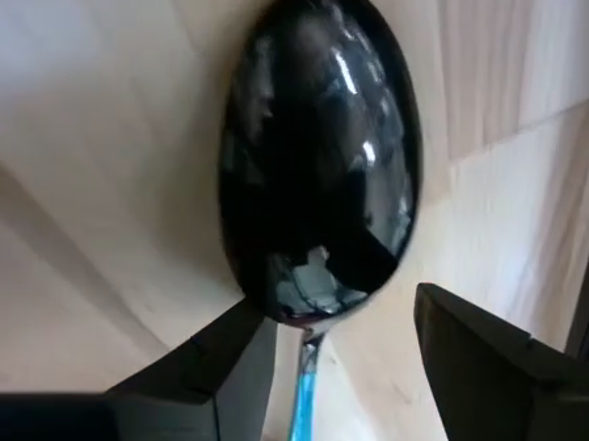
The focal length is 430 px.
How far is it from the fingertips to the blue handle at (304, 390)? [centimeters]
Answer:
About 4.2 cm
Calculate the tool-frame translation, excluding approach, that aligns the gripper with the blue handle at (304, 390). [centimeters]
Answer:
Left by 1.2 cm; down by 3.9 cm
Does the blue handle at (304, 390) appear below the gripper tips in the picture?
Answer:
Yes
